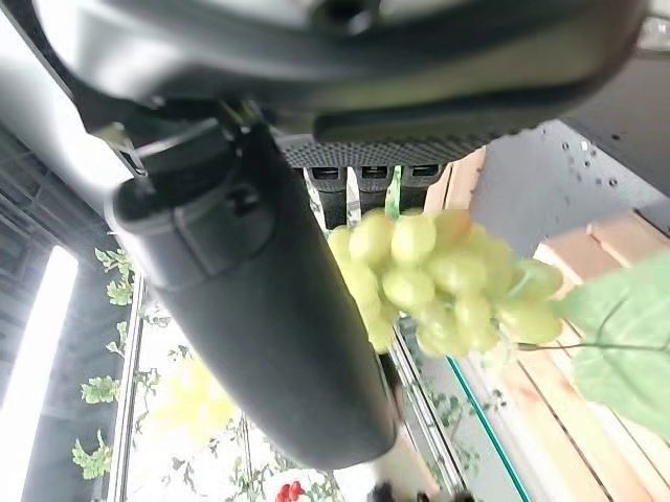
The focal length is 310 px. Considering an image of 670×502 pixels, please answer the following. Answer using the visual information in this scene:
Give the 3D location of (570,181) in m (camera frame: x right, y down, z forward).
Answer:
(0.357, -0.120, 0.479)

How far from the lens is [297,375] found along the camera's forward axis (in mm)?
74

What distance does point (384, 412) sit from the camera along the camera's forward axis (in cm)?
9.6

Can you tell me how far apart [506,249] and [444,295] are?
3.4 cm

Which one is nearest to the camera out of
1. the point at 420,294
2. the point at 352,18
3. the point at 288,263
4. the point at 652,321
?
the point at 352,18

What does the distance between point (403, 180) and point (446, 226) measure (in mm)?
26

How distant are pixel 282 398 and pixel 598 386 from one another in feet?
0.65

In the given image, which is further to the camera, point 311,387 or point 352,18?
point 311,387

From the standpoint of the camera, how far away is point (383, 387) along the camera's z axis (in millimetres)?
97

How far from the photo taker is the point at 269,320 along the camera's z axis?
0.07 meters

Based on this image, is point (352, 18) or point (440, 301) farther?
point (440, 301)

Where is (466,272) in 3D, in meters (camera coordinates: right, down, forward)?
(0.044, 0.004, 0.105)

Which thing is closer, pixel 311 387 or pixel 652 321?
pixel 311 387

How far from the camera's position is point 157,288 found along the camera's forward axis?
0.06 m

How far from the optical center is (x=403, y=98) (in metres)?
0.05

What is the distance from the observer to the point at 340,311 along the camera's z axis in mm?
75

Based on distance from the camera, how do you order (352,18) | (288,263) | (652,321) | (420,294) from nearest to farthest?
(352,18) < (288,263) < (420,294) < (652,321)

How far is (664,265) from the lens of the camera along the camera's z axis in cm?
15.9

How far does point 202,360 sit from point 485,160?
73.7 cm

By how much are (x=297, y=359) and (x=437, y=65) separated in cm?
6.1

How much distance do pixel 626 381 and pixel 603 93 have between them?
18.57 inches

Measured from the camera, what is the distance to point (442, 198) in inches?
29.32

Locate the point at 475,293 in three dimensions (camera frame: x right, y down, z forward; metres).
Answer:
(0.049, 0.012, 0.110)
